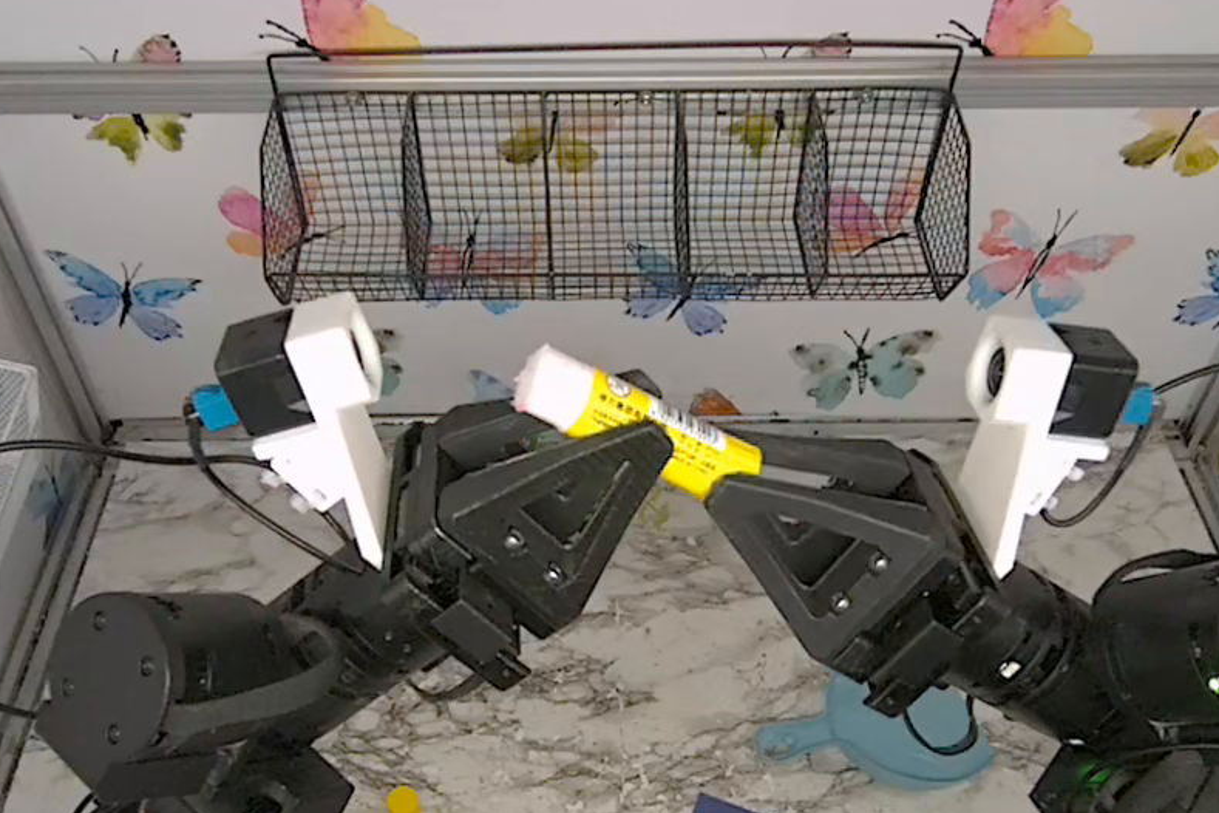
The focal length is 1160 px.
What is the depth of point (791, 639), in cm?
107.2
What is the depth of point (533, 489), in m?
0.397
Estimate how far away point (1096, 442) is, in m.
0.406
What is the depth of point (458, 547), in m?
0.397
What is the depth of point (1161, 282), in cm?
114.4
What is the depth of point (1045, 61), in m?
0.959
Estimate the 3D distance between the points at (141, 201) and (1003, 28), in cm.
76.0
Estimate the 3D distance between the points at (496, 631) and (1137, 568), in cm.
25.4
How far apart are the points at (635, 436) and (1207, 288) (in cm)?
96.8
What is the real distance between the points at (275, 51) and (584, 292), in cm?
31.3
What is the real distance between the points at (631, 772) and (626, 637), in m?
0.139
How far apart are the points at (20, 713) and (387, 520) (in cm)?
14.0
